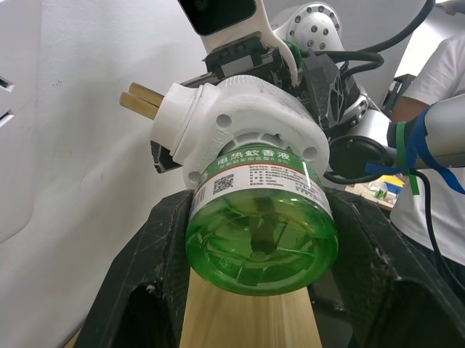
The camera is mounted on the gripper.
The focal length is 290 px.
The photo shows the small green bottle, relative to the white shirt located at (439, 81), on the left.
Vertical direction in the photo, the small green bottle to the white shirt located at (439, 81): up.
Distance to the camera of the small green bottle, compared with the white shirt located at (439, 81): closer.
